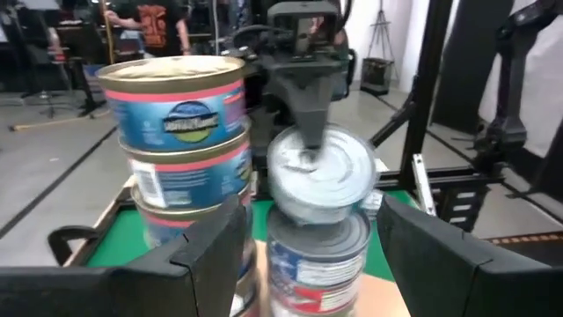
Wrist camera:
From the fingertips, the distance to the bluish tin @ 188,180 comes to 9.2 centimeters.
